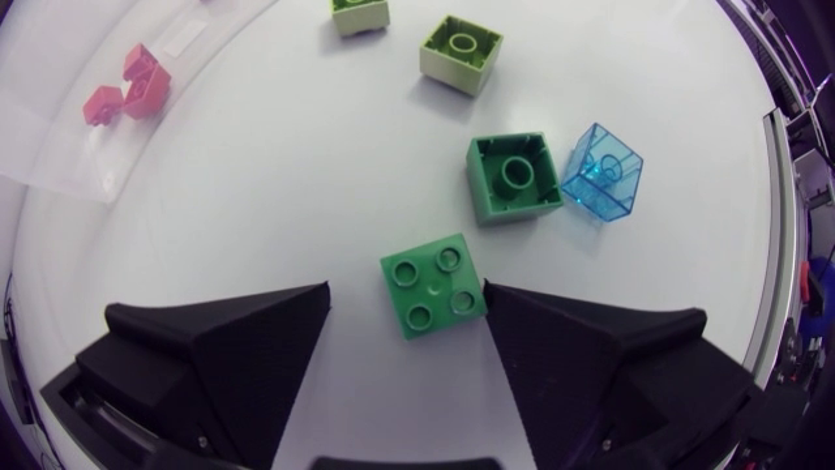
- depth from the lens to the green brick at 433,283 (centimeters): 10.2
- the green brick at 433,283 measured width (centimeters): 3.1
